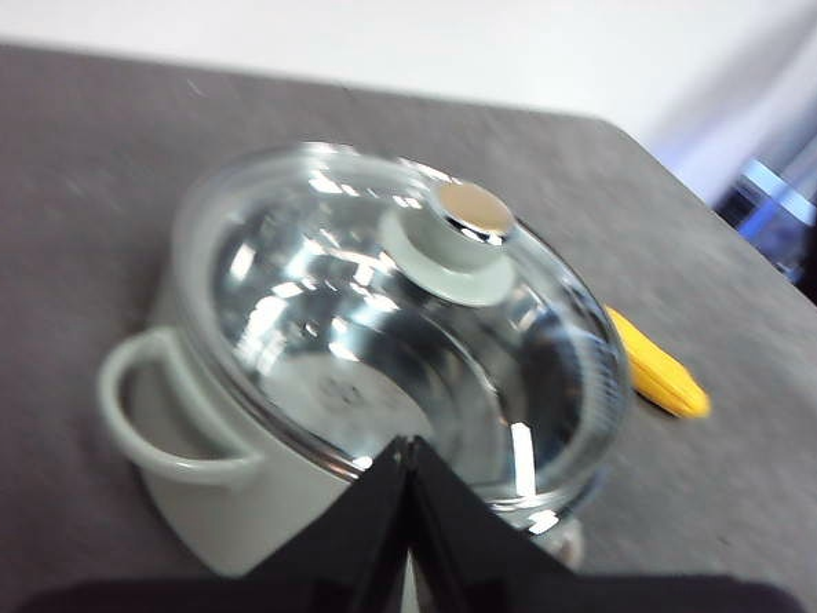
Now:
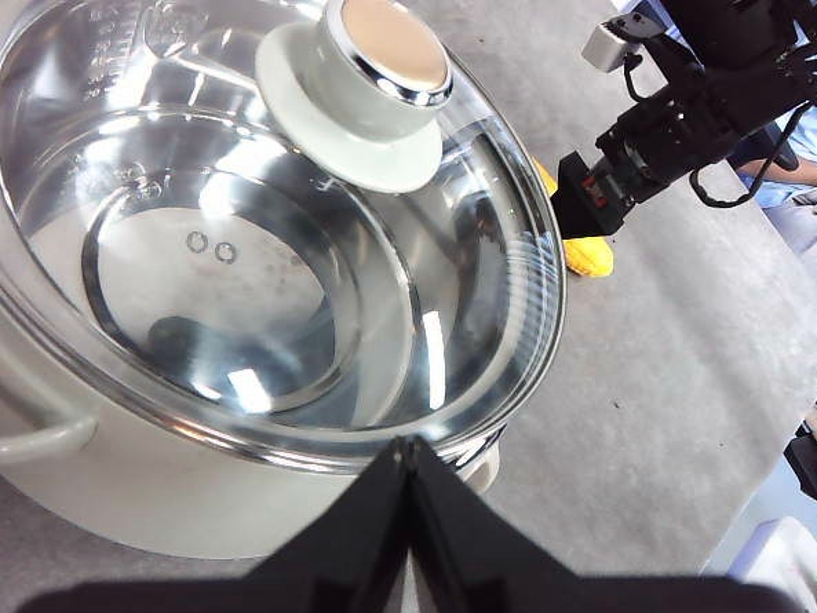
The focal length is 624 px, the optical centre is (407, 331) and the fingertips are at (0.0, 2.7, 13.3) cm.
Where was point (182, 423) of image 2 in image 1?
[333, 459]
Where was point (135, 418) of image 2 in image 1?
[295, 455]
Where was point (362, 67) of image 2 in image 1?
[451, 223]
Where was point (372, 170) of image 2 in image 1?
[461, 291]
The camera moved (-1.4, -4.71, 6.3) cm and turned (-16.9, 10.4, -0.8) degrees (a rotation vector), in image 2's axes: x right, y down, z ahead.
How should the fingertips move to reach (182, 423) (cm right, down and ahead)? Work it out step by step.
Same point in image 1: (333, 459)
Lens distortion: small
With the camera's turn undone = (333, 459) rotated by (16.9, -10.4, 0.8) degrees = (215, 272)
Shift in y = 272 - 423 = -151 px
Pixels from centre = 272 - 331 = -59 px
Depth = (focal length * move down - pixels from centre * move ahead) / shift = (624 * (-4.71) - (-59) * 6.3) / (-151) = (-2939.04 - (-371.7)) / (-151) = -2567.34 / (-151) = 17.0 cm
Right of the camera = (x - centre x) * depth / focal length = (182 - 407) * 17.0 / 624 = -6.1 cm
Down from the camera = (y - centre y) * depth / focal length = (423 - 331) * 17.0 / 624 = 2.5 cm
Offset = (right, down, depth) - fingertips = (-6.1, 2.5, 17.0) - (0.0, 2.7, 13.3) = (-6.1, -0.2, 3.7) cm
Between the fingers? no
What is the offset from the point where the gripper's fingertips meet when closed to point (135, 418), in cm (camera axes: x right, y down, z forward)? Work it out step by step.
Same point in image 1: (295, 455)
Lens distortion: small
With the camera's turn undone = (295, 455) rotated by (16.9, -10.4, 0.8) degrees = (174, 268)
Shift in y = 268 - 418 = -150 px
Pixels from centre = 268 - 331 = -63 px
Depth = (focal length * move down - pixels from centre * move ahead) / shift = (624 * (-4.71) - (-63) * 6.3) / (-150) = (-2939.04 - (-396.9)) / (-150) = -2542.14 / (-150) = 16.9 cm
Right of the camera = (x - centre x) * depth / focal length = (135 - 407) * 16.9 / 624 = -7.4 cm
Down from the camera = (y - centre y) * depth / focal length = (418 - 331) * 16.9 / 624 = 2.4 cm
Offset = (right, down, depth) - fingertips = (-7.4, 2.4, 16.9) - (0.0, 2.7, 13.3) = (-7.4, -0.3, 3.6) cm
Between the fingers? no
